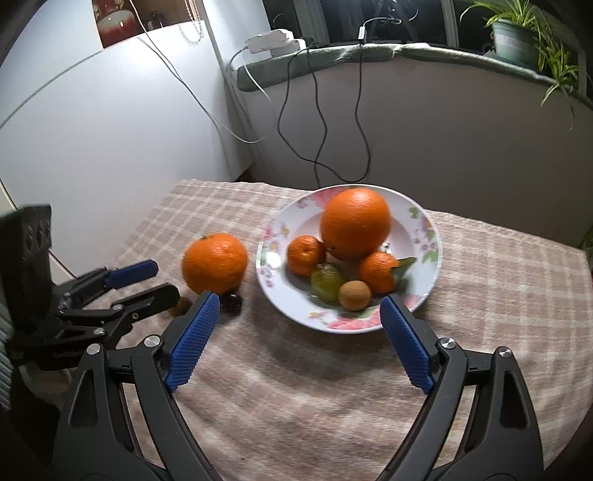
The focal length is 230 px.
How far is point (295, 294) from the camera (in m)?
0.199
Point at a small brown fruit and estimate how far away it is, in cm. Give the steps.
Location: (355, 293)
Opposite edges: (338, 295), (371, 295)
Apparent span = 371 − 338 = 33 px
Real span ≈ 2.6 cm
Distance from the camera = focal length × real span ÷ apparent span = 230 × 2.6 ÷ 33 = 18.1 cm
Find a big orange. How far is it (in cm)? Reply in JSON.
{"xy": [357, 218], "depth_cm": 18.7}
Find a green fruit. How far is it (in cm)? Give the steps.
Location: (328, 278)
Opposite edges: (319, 298), (335, 263)
Apparent span = √((335 − 319)² + (298 − 263)²) = 38 px
Real span ≈ 3.3 cm
Distance from the camera = focal length × real span ÷ apparent span = 230 × 3.3 ÷ 38 = 20.0 cm
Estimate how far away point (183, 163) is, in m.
0.508
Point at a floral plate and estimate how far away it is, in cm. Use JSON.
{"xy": [414, 236], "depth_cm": 21.0}
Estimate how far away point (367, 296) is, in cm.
17.1
